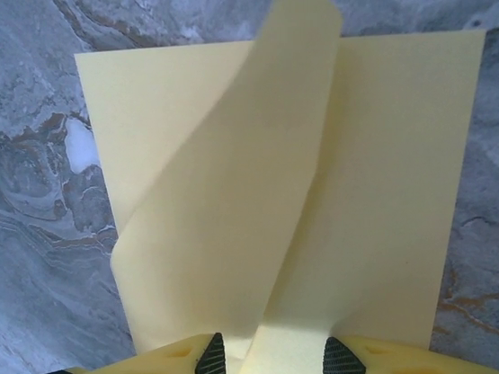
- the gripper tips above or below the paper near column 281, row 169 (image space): below
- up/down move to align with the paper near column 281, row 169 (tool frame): up by 4.8cm
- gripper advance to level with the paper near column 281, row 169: 0.5cm
